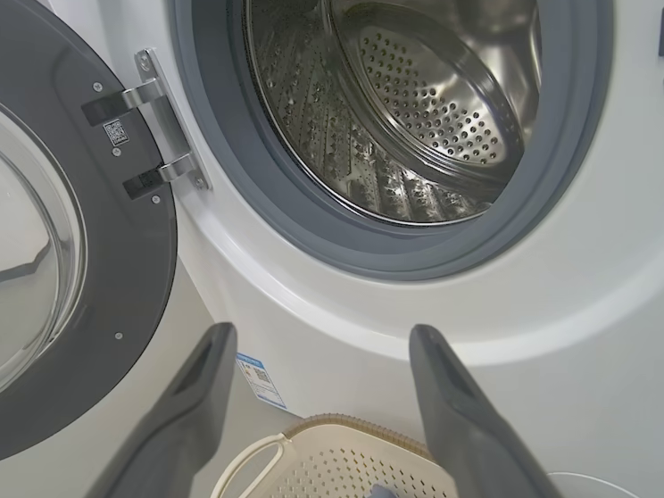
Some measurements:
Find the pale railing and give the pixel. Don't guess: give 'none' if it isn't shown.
none

